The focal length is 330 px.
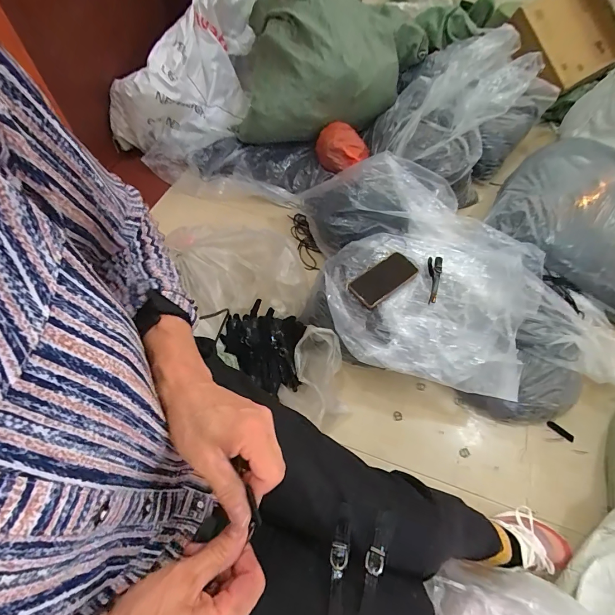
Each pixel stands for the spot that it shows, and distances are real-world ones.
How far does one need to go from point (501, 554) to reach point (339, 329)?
47.5 cm

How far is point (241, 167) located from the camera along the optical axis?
1.100 meters

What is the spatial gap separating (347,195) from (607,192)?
880 millimetres

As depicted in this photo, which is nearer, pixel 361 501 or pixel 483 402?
pixel 361 501

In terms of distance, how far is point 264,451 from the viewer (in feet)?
0.794

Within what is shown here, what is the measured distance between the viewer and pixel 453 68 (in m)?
1.143

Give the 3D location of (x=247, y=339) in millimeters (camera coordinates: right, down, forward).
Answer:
(-141, 75, 782)

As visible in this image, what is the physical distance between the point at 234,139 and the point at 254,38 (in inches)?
12.03

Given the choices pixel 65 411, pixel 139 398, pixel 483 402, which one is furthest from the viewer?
pixel 483 402

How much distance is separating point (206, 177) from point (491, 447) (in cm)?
113.9

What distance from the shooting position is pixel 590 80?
1.531m

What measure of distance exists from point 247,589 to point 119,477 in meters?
0.115

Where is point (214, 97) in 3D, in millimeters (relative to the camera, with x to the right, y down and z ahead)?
(-317, -716, 1138)

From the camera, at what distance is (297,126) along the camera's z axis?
3.548 feet

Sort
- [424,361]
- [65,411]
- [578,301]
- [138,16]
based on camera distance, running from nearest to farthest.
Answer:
[65,411] → [424,361] → [578,301] → [138,16]

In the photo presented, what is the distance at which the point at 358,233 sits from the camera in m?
0.893

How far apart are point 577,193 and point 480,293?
2.216ft

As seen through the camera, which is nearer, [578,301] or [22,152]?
[22,152]

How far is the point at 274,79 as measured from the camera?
1.046m

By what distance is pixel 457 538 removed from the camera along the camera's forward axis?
37.0 centimetres

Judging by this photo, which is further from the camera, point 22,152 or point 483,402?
point 483,402

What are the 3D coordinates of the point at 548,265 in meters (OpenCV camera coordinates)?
(0.672, -0.116, 0.930)

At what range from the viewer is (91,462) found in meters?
0.184
